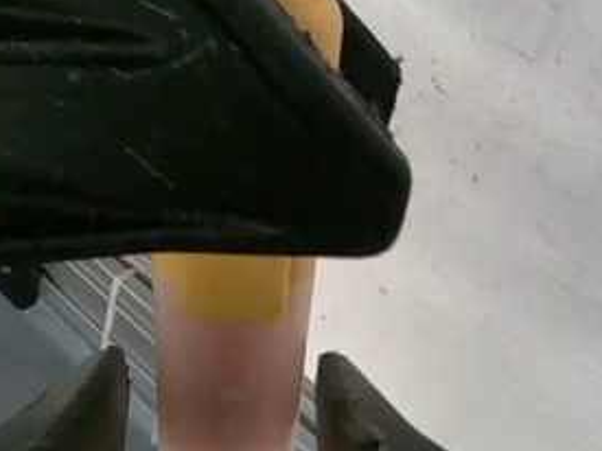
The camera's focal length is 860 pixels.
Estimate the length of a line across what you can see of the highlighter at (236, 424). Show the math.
Real span ≈ 2.1 cm
Endpoints: (158, 424), (296, 424)
Apparent span = 296 - 158 = 138 px
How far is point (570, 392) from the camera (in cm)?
29.7
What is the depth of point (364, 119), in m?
0.094
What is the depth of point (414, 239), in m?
0.316
